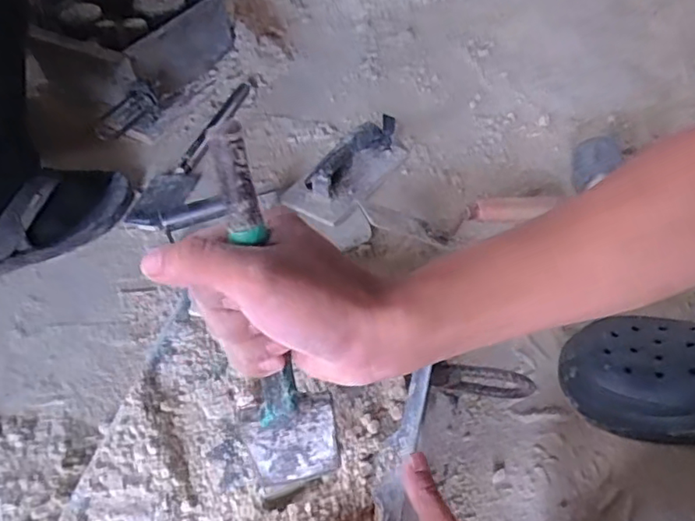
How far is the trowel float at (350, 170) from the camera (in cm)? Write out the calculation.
Edges: (294, 210), (395, 119)
Actual size ≈ 17.9 cm
Apparent size = √((395 − 294)² + (210 − 119)²) = 136 px
Focal length ≈ 580 px
Distance = focal length × actual size ÷ apparent size = 580 × 17.9 ÷ 136 = 76.3 cm
